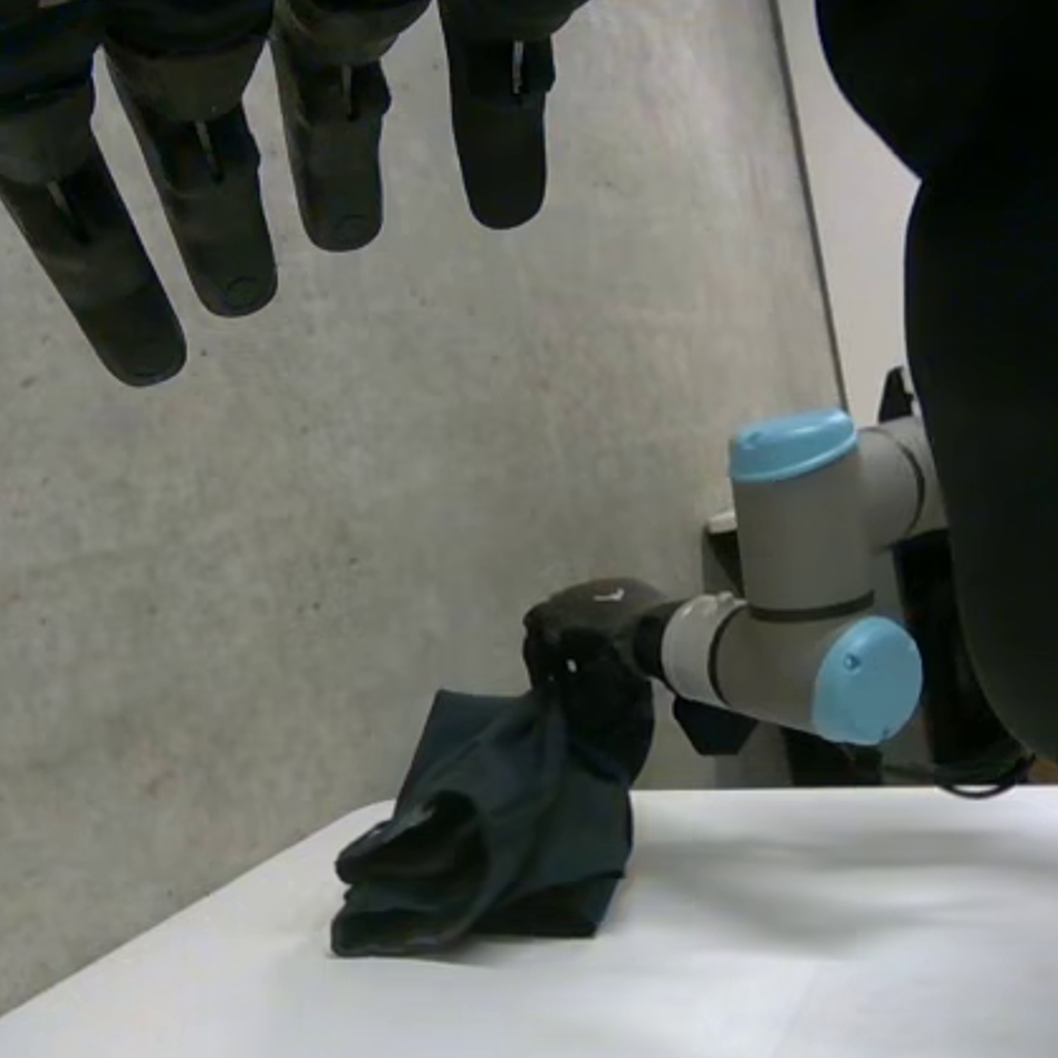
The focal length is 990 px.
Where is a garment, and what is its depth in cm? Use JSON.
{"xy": [481, 839], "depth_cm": 62.2}
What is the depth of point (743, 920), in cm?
58.8
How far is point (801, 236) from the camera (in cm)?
256.4
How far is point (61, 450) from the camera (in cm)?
78.3
